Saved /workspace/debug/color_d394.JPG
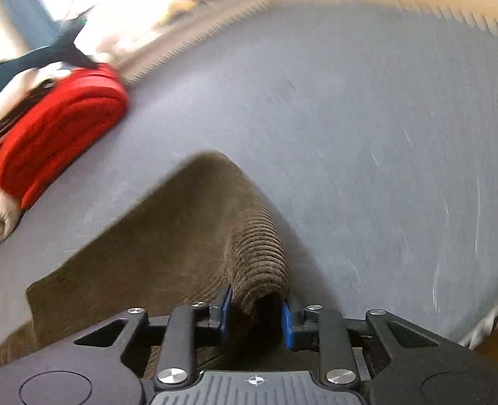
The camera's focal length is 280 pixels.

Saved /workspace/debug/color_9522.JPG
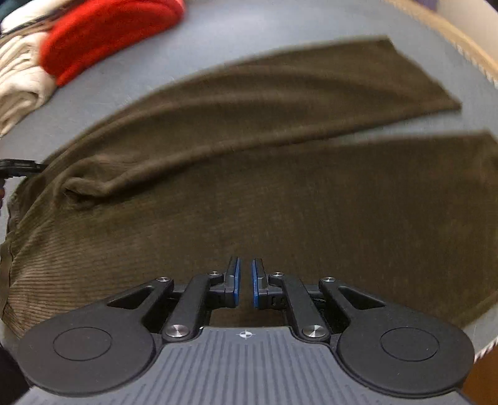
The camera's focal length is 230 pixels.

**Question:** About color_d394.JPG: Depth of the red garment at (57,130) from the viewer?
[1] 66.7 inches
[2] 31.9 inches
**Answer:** 2

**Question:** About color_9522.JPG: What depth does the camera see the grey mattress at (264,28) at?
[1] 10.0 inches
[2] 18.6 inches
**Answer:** 2

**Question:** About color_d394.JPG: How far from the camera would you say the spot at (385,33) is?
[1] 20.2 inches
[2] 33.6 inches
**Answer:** 1

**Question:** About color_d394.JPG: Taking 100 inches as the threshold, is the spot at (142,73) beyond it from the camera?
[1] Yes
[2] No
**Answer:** 2

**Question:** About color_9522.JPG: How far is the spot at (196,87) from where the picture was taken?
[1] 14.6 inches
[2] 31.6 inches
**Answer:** 1

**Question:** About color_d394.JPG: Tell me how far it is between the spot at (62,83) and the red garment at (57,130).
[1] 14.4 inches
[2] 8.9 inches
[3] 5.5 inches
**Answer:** 2

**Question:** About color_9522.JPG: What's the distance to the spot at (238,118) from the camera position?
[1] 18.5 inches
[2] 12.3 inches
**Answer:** 2

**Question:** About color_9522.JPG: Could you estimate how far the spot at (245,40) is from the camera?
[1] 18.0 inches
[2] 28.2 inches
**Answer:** 1

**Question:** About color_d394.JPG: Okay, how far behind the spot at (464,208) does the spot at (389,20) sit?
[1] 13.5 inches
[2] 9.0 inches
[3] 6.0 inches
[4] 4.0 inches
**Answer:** 1

